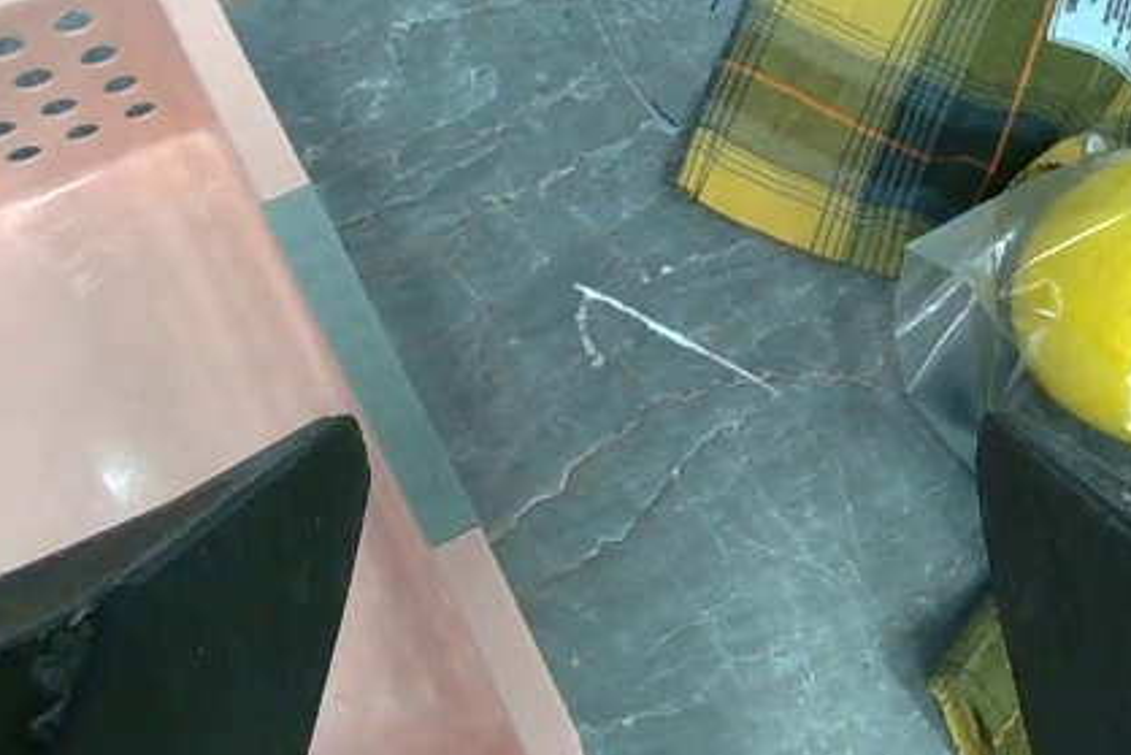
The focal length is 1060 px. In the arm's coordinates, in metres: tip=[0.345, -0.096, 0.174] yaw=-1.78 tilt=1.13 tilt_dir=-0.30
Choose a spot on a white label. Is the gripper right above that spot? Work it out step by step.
White label: at (1126, 4)
Spot straight below the gripper: (566, 499)
Gap right in the image ≈ 0.187 m
Gap up in the image ≈ 0.169 m
Image right, in the arm's axes = (cos(yaw), sin(yaw)) = (cos(-1.78), sin(-1.78)) = (-0.208, -0.978)
Image up, in the arm's axes = (-sin(yaw), cos(yaw)) = (0.978, -0.208)
Move = gap right · image right + gap up · image up = 0.187 · (-0.208, -0.978) + 0.169 · (0.978, -0.208) = (0.126, -0.218) m
New position = tip + move = (0.345, -0.096) + (0.126, -0.218) = (0.471, -0.314) m
Length of the move = √(0.126² + (-0.218)²) = 0.252 m
Lined up (within 0.02 m)? 0.252 ≥ 0.02, so no
